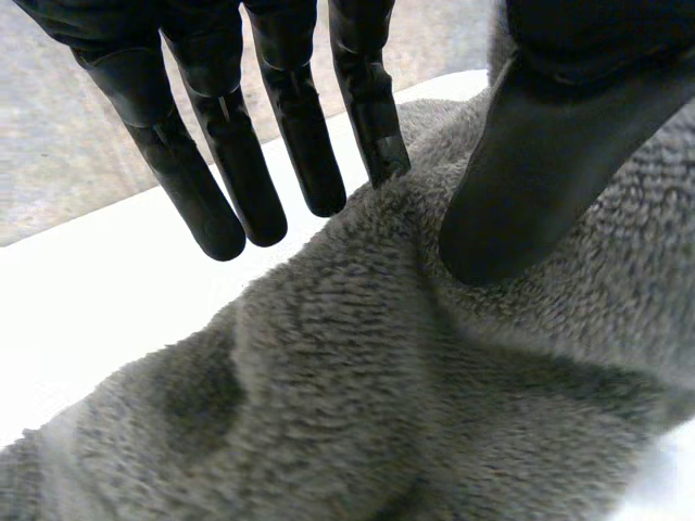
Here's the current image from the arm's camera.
How far away from the viewer does the point at column 449, row 37 sit?
The point at column 449, row 37 sits 0.855 m from the camera.
Which of the point at column 80, row 152 and the point at column 21, row 293 is the camera farther from?
In this photo, of the point at column 80, row 152 and the point at column 21, row 293, the more distant one is the point at column 80, row 152.
Distance from camera to the point at column 476, row 25 minus distance to the point at column 114, row 121: what is it?
The distance from the camera to the point at column 476, row 25 minus the distance to the point at column 114, row 121 comes out to 0.326 m.
What's the distance from my viewpoint to the point at column 449, row 64?
The point at column 449, row 64 has a depth from the camera of 0.875 m.
Camera distance of the point at column 159, row 213?
From the viewpoint of this photo, the point at column 159, row 213 is 0.516 m away.
